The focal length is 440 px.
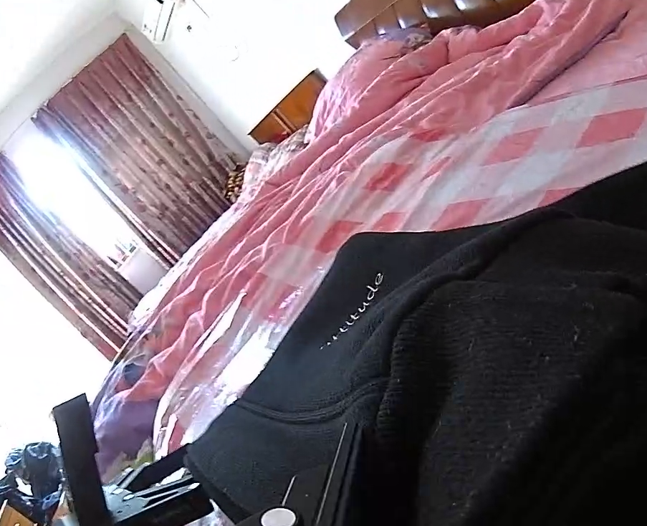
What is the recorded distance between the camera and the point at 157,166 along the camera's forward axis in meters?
3.90

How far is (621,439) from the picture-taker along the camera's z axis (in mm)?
76

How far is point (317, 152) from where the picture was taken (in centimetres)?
135.1

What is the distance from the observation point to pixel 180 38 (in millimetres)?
3490

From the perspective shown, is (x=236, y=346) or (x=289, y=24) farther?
(x=289, y=24)

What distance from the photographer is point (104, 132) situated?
367.9 cm

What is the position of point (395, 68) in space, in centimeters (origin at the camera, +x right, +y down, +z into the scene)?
(21.1, -65.1, 135.7)

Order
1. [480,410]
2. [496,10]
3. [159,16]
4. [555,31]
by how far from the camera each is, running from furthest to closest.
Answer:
[159,16] → [496,10] → [555,31] → [480,410]

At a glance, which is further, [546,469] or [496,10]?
[496,10]

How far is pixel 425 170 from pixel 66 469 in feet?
1.48

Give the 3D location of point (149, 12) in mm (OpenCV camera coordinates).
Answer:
(-1618, -2231, 3246)

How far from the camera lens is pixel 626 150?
0.24 m

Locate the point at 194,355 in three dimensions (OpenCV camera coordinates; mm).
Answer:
(-183, 122, 591)

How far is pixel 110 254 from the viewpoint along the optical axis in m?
3.69

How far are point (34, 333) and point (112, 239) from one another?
1.10 meters

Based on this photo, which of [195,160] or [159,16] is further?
[195,160]

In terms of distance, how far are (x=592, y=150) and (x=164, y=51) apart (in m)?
4.47

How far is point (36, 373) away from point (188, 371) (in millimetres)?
3671

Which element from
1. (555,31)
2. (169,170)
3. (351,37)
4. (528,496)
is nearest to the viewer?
(528,496)

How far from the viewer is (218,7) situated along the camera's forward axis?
289.8cm

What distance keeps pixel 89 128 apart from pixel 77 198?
0.66 m

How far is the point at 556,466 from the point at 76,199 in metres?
4.25

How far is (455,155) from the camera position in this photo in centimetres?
45.7
